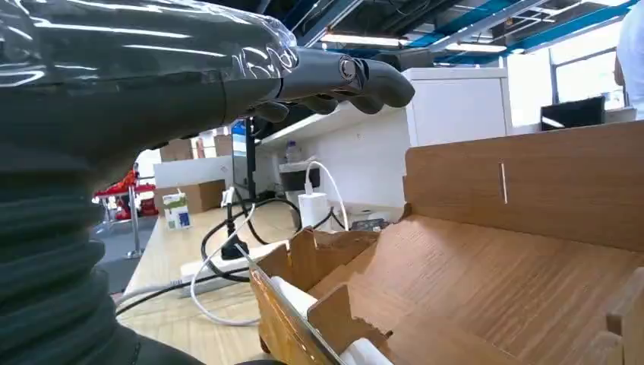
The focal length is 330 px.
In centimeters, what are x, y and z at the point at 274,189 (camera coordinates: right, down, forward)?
(-26.5, 2.7, 163.7)

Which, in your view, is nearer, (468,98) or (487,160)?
(487,160)

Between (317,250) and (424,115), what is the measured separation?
11.24 inches

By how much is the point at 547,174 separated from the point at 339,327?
14.5 cm

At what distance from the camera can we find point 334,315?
0.166 meters

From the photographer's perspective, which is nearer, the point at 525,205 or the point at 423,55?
the point at 525,205

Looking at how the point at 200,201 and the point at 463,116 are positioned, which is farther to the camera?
the point at 200,201

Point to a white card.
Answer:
[292,295]

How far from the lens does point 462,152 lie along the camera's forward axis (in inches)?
9.36

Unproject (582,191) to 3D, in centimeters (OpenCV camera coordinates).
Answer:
(13.4, 0.4, 17.0)

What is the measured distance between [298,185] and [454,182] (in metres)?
0.471

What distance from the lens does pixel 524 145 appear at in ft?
0.639

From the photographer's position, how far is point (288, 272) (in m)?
0.265

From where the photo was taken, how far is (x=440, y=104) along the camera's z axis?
0.477 m

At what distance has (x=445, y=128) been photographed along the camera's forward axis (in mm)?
481

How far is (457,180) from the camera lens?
0.806 feet

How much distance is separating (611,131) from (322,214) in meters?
0.374

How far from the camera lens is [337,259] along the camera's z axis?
0.905 ft
